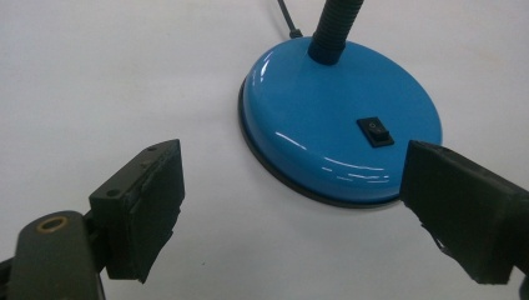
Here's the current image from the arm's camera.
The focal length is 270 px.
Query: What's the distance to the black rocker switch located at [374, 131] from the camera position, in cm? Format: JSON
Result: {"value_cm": 16.1}
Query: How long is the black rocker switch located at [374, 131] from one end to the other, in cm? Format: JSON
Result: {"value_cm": 2.1}
